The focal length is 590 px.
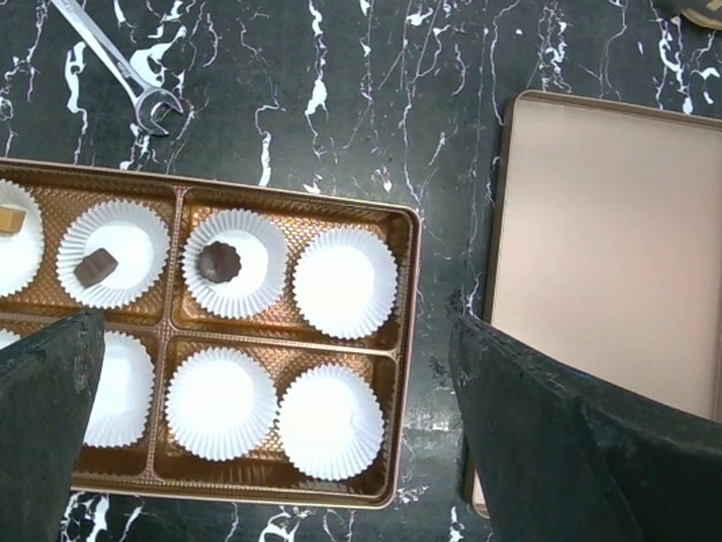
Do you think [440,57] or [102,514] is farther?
[440,57]

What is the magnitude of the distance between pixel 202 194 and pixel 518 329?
258 millimetres

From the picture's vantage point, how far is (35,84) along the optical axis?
1.277 feet

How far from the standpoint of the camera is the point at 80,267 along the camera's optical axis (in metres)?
0.376

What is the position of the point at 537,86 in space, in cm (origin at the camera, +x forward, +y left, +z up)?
(47.5, -13.6, 14.5)

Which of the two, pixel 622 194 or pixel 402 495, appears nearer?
pixel 402 495

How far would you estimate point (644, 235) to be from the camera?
1.616 ft

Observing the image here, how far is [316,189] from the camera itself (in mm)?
434

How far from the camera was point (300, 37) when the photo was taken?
1.420 ft

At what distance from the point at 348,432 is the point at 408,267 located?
120mm

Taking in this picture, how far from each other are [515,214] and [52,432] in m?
0.406

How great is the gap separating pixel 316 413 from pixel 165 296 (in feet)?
0.425

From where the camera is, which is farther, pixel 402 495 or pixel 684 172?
pixel 684 172

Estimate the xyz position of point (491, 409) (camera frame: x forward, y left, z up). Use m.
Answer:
(0.125, -0.026, -0.028)

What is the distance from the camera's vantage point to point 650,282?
1.618ft

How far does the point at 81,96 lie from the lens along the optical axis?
0.397 m

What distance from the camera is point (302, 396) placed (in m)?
0.400

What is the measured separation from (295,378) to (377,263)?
0.097m

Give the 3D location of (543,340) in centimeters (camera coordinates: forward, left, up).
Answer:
(47.2, -13.8, -5.3)

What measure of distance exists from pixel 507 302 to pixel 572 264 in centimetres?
6.1

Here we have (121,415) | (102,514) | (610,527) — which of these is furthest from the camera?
(102,514)

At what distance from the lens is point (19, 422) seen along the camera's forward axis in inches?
3.80

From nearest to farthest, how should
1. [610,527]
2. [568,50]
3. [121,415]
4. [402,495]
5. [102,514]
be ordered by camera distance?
[610,527]
[121,415]
[102,514]
[402,495]
[568,50]
